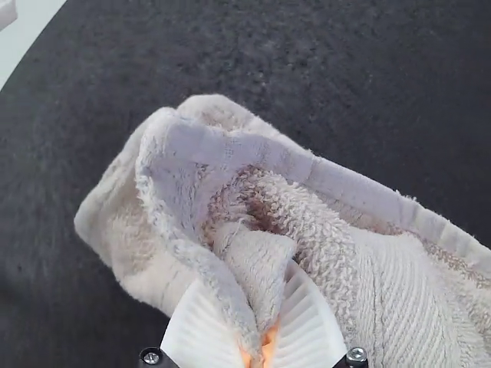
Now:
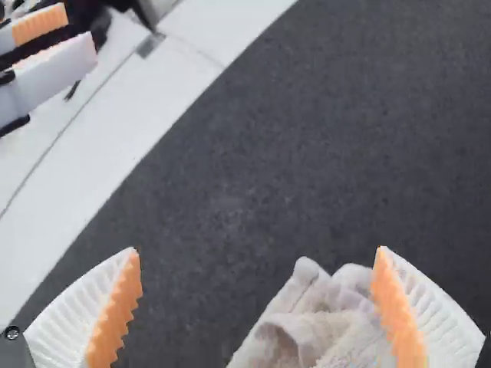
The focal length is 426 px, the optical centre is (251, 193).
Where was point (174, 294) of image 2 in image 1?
[45, 166]
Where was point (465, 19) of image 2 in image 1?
out of view
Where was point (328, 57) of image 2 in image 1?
out of view
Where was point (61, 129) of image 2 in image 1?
out of view
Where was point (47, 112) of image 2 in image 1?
out of view
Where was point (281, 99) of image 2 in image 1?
out of view
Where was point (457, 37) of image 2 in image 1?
out of view
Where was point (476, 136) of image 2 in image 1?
out of view
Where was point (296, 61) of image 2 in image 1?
out of view
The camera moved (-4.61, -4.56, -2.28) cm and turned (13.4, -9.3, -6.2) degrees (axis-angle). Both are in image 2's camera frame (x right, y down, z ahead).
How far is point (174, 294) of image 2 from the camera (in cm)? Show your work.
In image 1: (45, 166)
Lens distortion: too large to triangulate
Depth by eye ≈ 32.5 cm
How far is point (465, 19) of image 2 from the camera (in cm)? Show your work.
In image 1: out of view, so can't triangulate
Depth by eye ≈ 31.1 cm
